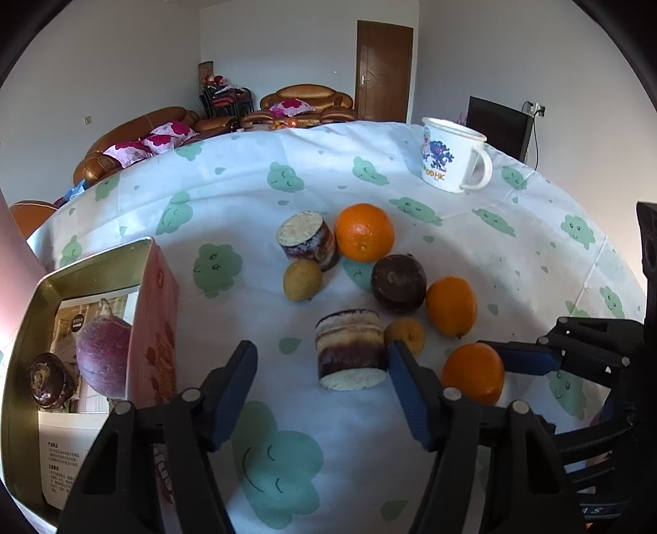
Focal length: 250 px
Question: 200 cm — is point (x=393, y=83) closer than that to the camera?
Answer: no

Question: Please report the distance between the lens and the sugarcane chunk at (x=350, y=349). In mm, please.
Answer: roughly 112 mm

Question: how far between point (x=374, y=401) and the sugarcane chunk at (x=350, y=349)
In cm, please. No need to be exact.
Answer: roughly 4 cm

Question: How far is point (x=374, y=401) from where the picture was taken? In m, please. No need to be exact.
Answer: roughly 0.12 m

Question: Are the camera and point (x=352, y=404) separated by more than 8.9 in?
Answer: no

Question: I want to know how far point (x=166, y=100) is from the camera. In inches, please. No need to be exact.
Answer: roughly 87 in

